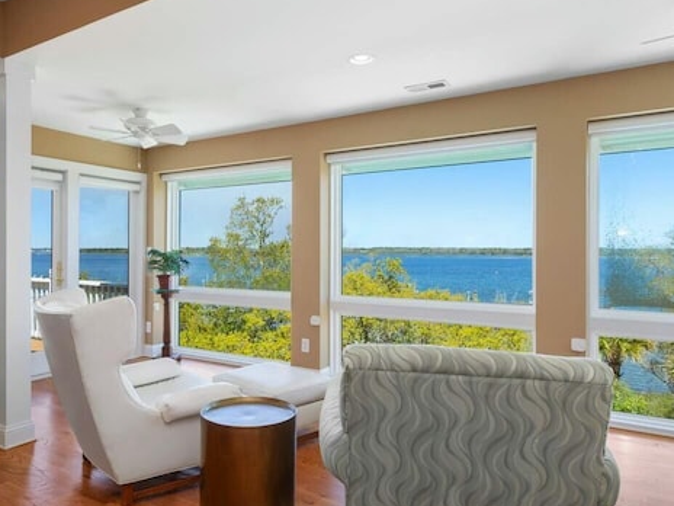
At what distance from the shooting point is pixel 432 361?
1857 mm

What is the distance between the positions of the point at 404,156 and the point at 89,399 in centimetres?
330

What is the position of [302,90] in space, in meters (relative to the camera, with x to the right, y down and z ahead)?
(-0.27, -1.25, 4.03)

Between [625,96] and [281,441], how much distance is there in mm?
3242

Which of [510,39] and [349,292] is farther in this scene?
[349,292]

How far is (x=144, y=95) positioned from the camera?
4046mm

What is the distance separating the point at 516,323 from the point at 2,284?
12.2 feet

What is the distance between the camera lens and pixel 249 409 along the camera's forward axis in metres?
2.45

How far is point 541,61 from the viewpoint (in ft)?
11.6

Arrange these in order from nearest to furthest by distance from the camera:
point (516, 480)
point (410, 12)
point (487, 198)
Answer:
point (516, 480)
point (410, 12)
point (487, 198)

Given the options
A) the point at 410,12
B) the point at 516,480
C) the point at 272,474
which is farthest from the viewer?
the point at 410,12

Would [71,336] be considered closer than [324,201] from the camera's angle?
Yes

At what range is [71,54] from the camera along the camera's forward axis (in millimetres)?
3103

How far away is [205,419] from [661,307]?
3285 mm

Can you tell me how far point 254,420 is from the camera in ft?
7.52

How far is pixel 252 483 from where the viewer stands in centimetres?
220

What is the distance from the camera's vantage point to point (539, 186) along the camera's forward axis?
406cm

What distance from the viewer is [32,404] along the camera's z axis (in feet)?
13.5

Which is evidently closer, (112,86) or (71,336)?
(71,336)

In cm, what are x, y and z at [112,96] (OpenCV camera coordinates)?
(-179, -125, 405)

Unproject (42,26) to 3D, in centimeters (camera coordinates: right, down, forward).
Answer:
(-169, -130, 287)

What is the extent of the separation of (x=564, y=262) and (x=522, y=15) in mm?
1881

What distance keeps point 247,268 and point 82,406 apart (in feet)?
11.2
